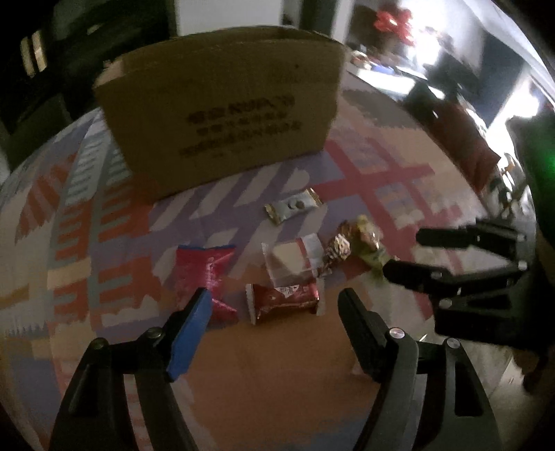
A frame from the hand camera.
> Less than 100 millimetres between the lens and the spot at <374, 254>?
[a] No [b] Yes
[a] No
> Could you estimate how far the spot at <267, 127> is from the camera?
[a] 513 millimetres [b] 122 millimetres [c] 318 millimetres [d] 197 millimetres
[d] 197 millimetres
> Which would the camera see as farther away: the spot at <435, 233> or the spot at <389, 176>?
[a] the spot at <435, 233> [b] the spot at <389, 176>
[b] the spot at <389, 176>
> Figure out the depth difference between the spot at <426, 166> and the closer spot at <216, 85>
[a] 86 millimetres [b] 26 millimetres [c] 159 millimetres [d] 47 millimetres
[c] 159 millimetres
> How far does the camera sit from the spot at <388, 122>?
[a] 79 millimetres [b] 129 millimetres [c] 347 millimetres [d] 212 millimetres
[c] 347 millimetres
